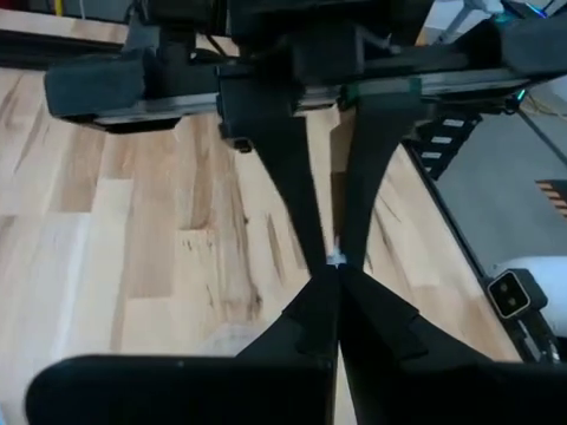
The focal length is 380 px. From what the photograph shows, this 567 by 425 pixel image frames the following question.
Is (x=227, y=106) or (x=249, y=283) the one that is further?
(x=249, y=283)

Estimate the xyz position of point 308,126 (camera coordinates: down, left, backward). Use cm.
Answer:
(-13.7, -4.1, -61.6)

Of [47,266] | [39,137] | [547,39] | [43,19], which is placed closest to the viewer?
[547,39]

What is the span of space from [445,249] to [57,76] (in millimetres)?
478

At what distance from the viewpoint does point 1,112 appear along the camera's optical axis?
500 mm

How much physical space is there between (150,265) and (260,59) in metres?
0.31

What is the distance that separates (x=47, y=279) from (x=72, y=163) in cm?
16.3

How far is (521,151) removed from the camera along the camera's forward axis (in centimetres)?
215.5

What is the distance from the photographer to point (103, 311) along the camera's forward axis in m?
0.35

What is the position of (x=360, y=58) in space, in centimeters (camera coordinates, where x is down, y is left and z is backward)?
(-5.3, -2.6, -13.0)

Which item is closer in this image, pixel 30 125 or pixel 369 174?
pixel 369 174

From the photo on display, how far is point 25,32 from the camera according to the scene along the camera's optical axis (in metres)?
0.61

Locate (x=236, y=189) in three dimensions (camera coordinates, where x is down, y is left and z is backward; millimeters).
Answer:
(-29, 59, -492)

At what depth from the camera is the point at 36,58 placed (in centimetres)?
57.2

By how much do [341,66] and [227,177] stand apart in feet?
1.27

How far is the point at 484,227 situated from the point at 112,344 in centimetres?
166.8

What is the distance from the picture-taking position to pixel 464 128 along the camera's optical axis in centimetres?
78.0

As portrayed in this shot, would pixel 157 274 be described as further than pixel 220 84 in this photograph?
Yes

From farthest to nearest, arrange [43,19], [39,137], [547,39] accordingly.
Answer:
[43,19] → [39,137] → [547,39]

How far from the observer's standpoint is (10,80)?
546mm

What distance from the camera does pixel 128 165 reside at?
1.578ft

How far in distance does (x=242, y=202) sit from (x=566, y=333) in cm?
63.4

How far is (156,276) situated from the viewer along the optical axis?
386 mm
